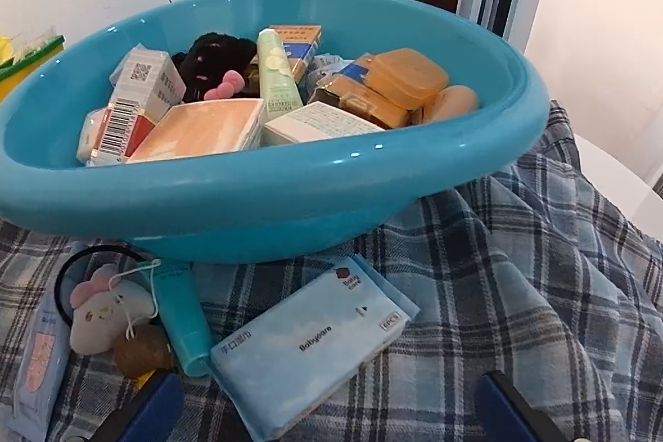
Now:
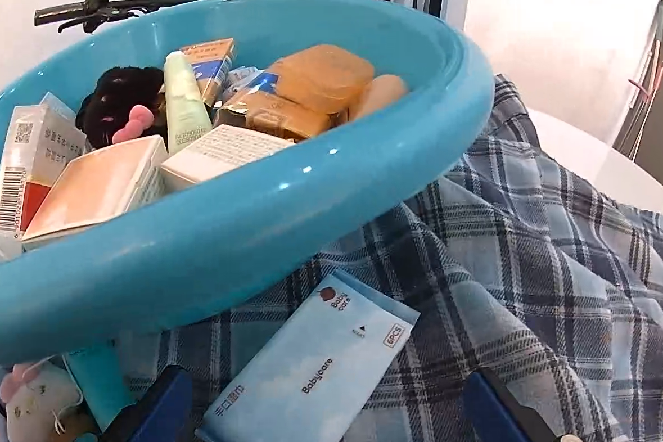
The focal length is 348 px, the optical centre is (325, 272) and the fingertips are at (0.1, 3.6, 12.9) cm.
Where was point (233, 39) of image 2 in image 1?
[320, 27]
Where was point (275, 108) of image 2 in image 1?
[363, 96]
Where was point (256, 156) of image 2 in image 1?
[350, 132]
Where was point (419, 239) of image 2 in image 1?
[470, 225]
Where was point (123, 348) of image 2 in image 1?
[203, 279]
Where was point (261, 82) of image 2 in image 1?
[351, 71]
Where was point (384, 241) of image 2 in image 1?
[440, 224]
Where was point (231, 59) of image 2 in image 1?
[318, 45]
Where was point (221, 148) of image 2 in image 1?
[319, 120]
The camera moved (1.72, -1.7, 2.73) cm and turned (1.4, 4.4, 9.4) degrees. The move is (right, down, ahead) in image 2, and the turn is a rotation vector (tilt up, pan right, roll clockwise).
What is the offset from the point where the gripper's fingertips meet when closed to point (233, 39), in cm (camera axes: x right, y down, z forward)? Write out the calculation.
Match in image 1: (320, 27)
Lens distortion: too large to triangulate
Depth by eye ≈ 23.6 cm
Right of the camera ≈ -7.8 cm
Down from the camera ≈ -19.6 cm
From the fingertips = (right, down, depth) − fingertips = (-7.8, -19.6, 23.6) − (0.1, 3.6, 12.9) = (-7.9, -23.2, 10.7) cm
Between the fingers? no
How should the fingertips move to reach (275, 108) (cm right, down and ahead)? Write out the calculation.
Match in image 1: (363, 96)
Lens distortion: too large to triangulate
Depth by eye ≈ 16.4 cm
Right of the camera ≈ -2.6 cm
Down from the camera ≈ -8.5 cm
From the fingertips = (right, down, depth) − fingertips = (-2.6, -8.5, 16.4) − (0.1, 3.6, 12.9) = (-2.7, -12.1, 3.5) cm
Between the fingers? no
